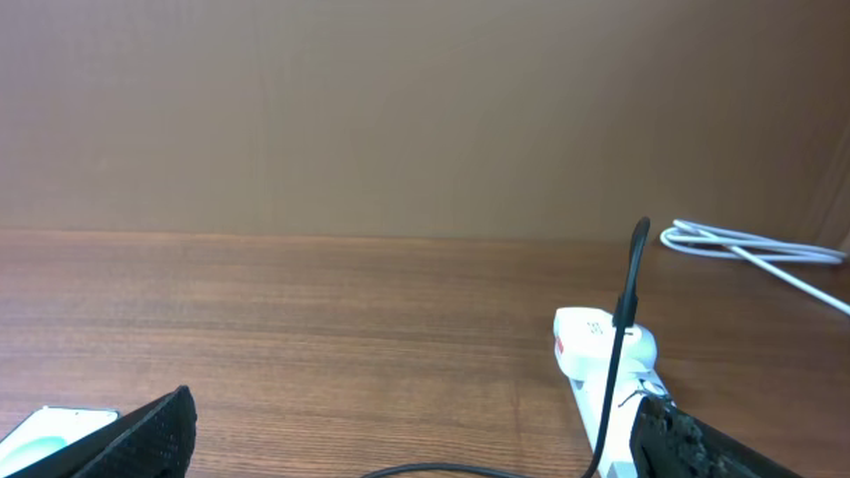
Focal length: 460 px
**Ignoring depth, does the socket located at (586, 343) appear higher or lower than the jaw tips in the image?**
In the image, the socket located at (586, 343) appears higher than the jaw tips.

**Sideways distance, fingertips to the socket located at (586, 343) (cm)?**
Maybe 12.5 cm to the right.

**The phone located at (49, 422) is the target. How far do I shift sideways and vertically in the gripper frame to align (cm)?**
It's 26.9 cm to the left and 18.1 cm down in the gripper's frame.

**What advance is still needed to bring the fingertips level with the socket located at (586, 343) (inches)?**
8.1 in or so.

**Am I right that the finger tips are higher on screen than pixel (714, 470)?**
Yes.

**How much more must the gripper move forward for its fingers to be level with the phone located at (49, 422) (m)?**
0.173 m ahead.

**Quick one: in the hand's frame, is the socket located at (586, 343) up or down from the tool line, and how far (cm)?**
Move the gripper 13.0 cm down.

